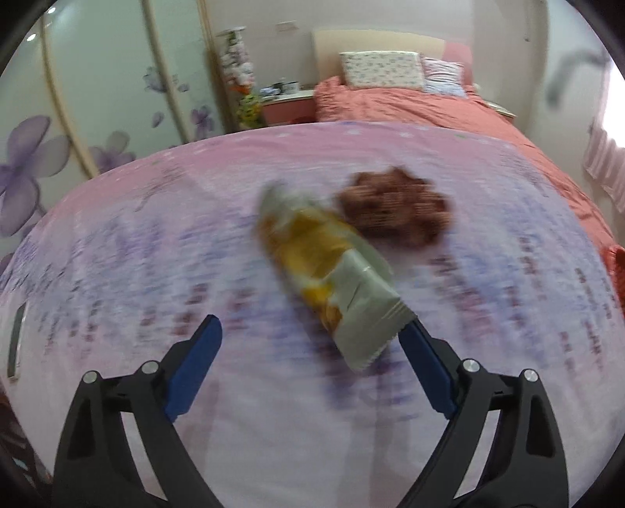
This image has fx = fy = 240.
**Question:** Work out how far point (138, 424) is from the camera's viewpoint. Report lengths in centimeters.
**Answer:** About 4.0cm

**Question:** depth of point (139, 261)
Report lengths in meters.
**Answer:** About 0.198m

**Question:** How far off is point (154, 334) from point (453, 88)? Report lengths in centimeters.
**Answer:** About 235.4cm

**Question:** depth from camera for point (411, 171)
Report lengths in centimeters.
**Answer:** About 24.4cm

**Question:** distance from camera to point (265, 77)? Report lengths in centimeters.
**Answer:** About 167.5cm

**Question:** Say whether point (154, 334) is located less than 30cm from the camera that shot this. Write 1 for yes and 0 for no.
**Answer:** 1

